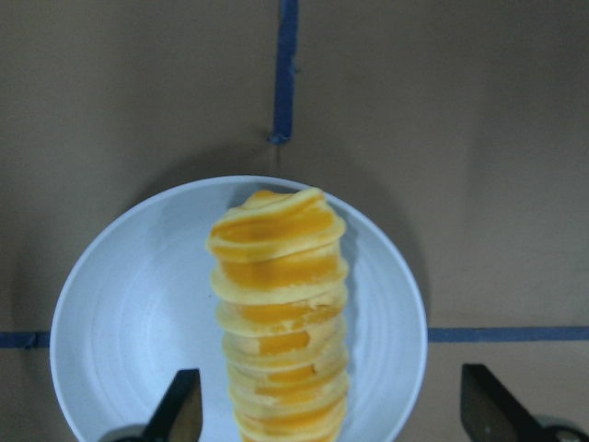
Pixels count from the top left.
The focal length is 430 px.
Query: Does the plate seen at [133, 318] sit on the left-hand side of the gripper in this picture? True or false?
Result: true
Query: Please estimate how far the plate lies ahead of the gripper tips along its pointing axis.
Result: 7.9 centimetres.
